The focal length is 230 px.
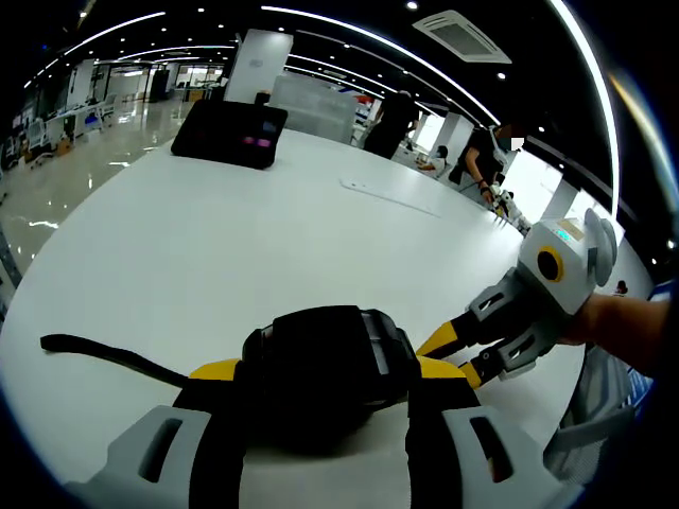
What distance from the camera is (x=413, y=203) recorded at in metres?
0.60

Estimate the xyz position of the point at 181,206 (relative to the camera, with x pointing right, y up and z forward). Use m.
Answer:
(-0.215, 0.072, 0.258)

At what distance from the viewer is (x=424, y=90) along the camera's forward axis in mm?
4608

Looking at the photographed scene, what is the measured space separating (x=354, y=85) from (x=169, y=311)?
281.02 inches

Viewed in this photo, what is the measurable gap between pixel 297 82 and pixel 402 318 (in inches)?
46.16

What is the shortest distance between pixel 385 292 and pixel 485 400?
0.602ft

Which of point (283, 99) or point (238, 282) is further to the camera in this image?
point (283, 99)

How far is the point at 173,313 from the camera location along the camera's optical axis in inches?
5.96

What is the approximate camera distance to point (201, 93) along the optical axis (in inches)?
138.38

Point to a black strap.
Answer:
(107,353)

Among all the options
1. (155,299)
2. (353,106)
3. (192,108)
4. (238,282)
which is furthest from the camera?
(353,106)

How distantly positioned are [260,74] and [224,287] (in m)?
5.13

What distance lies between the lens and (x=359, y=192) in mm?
504

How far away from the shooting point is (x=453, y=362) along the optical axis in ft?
0.67

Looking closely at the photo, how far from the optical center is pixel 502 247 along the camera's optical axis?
27.47 inches

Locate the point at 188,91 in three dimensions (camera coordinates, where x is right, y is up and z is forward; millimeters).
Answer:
(-3433, 3905, 3323)

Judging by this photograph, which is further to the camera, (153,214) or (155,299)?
(153,214)

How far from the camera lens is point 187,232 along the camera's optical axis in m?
0.23
